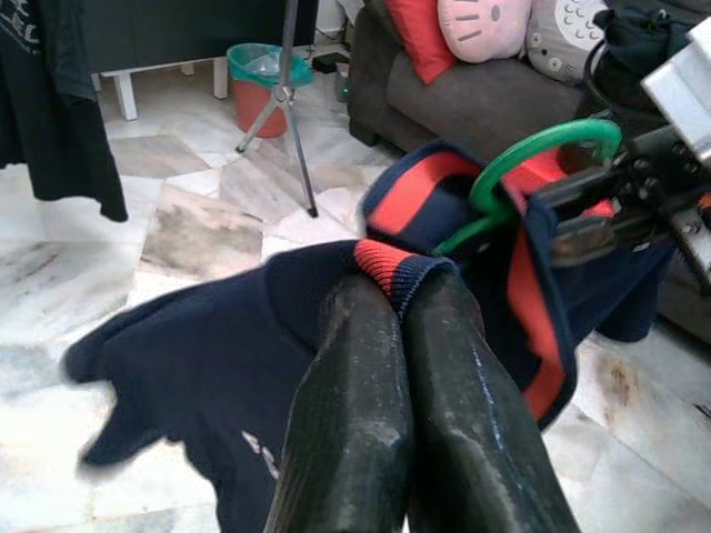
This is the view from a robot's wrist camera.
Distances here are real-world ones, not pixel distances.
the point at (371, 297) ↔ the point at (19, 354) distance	110 cm
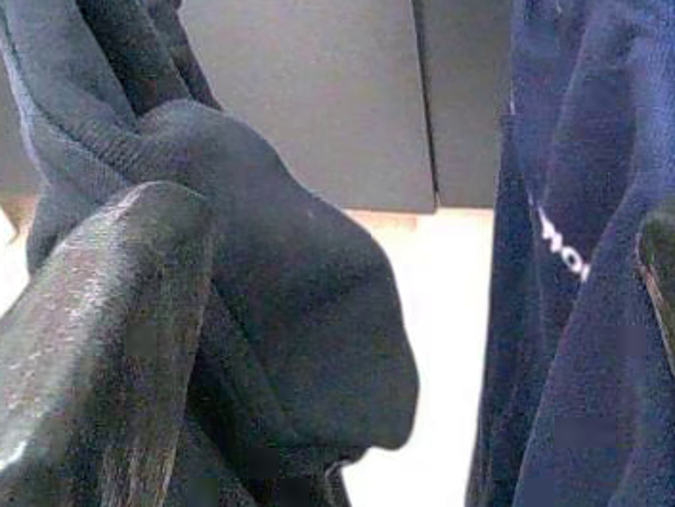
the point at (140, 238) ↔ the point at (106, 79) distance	11 cm
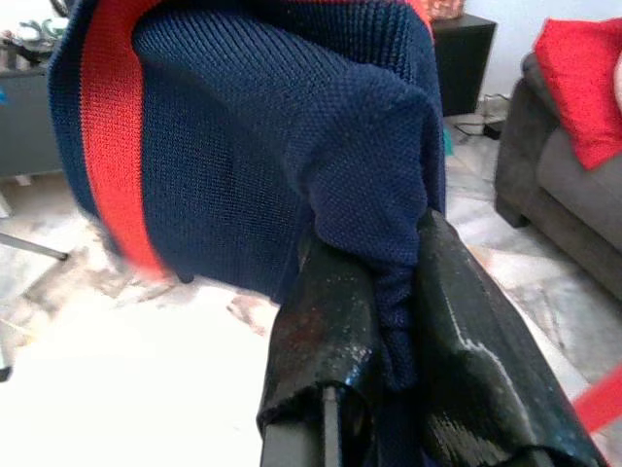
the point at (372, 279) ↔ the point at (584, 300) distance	126 cm
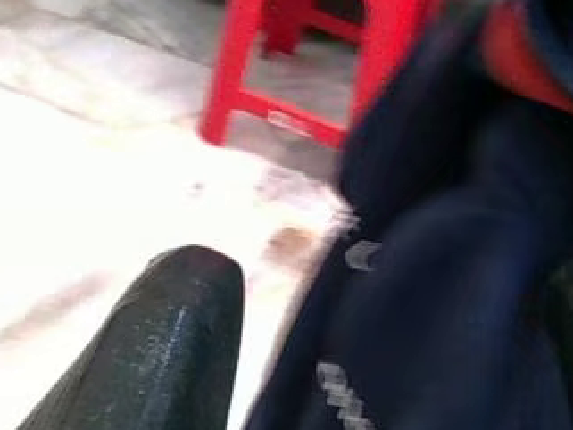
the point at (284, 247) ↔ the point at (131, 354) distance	109 cm
